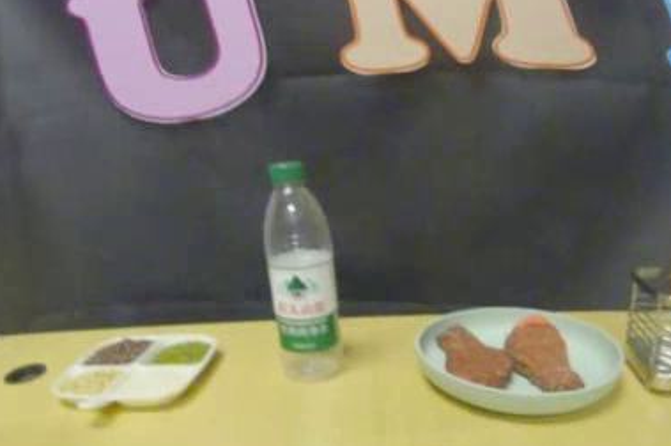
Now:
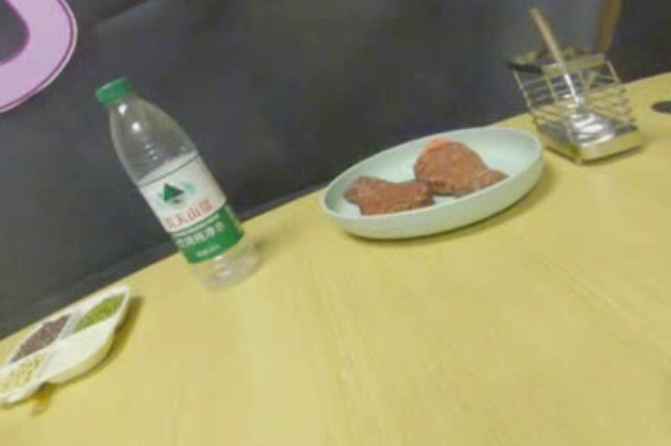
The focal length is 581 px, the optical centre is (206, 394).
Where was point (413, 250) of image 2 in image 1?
[475, 417]
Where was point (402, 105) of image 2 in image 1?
[521, 254]
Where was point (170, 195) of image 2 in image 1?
[294, 287]
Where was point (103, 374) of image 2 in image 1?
[170, 414]
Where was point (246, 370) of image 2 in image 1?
out of view
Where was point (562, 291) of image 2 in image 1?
out of view
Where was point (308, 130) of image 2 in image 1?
[431, 249]
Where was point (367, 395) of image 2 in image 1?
out of view
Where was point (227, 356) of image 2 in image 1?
out of view
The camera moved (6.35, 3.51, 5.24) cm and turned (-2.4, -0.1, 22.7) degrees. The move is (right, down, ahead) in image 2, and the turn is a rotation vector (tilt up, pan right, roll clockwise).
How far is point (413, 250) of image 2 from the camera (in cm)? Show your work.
Same point in image 1: (475, 417)
Lens distortion: too large to triangulate
Depth by eye ≈ 43.2 cm
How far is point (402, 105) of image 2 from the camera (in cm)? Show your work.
Same point in image 1: (521, 254)
Lens distortion: too large to triangulate
Depth by eye ≈ 68.4 cm
